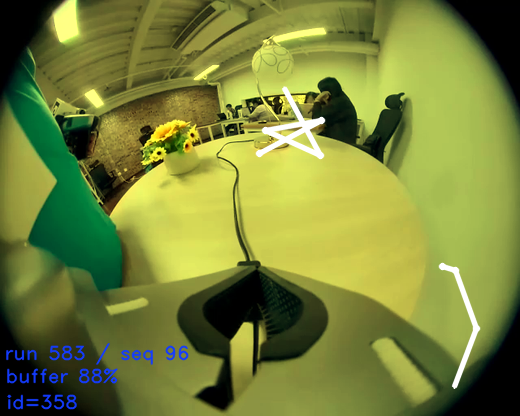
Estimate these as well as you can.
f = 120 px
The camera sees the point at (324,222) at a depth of 164 millimetres.
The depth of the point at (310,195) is 213 millimetres.
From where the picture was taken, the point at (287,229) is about 163 millimetres away.
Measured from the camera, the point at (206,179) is 305 millimetres away.
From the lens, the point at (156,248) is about 151 millimetres away.
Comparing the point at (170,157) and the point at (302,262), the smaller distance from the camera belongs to the point at (302,262).
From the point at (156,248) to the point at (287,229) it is 203 millimetres.
